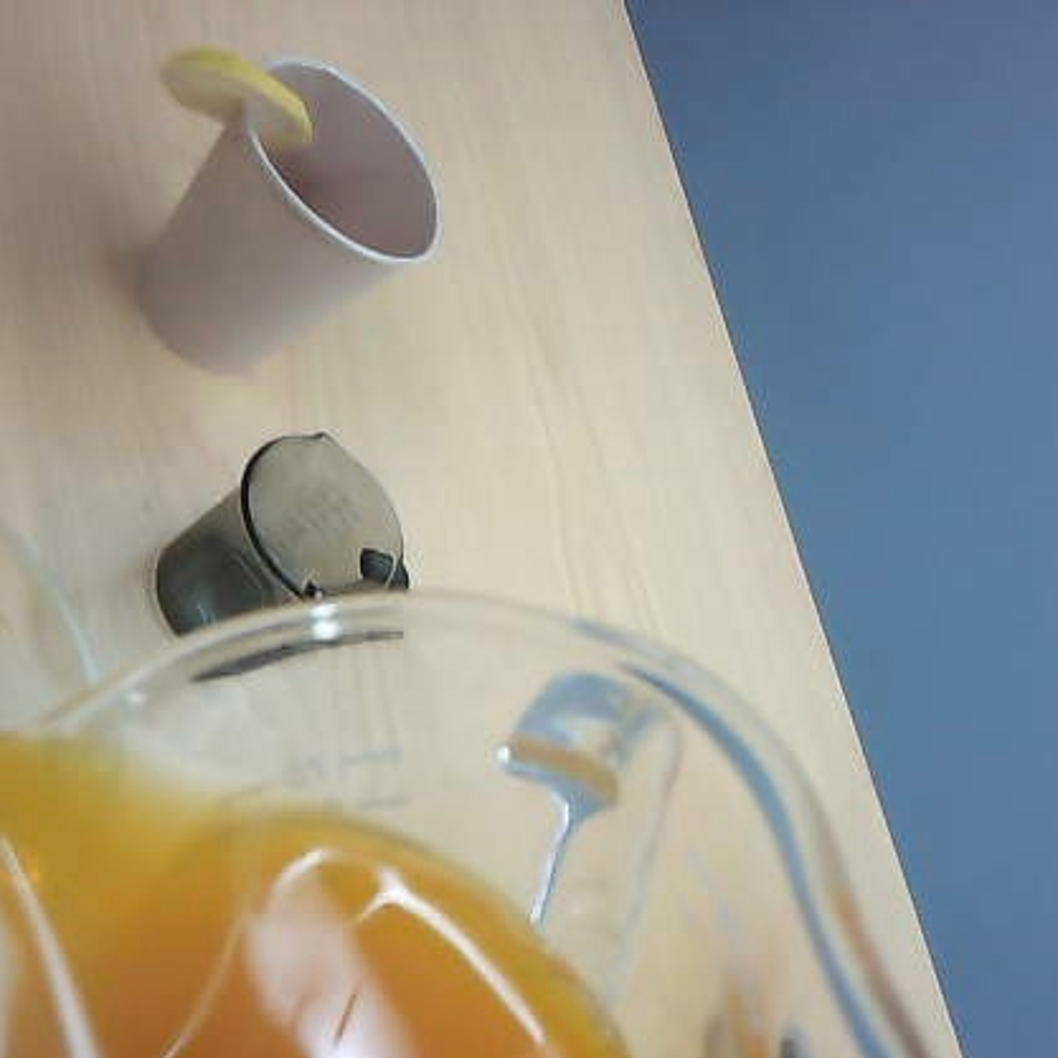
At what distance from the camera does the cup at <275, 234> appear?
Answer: 361 mm
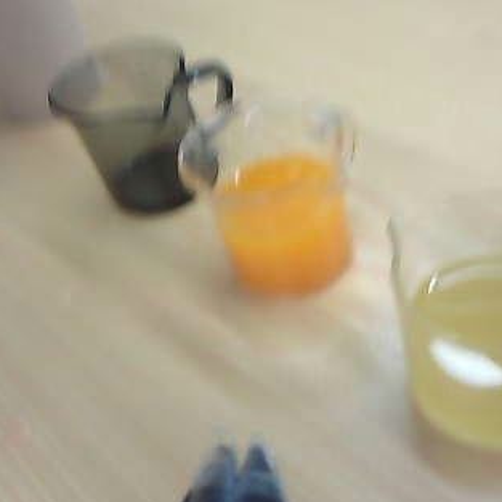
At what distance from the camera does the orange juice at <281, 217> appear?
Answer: 255 mm
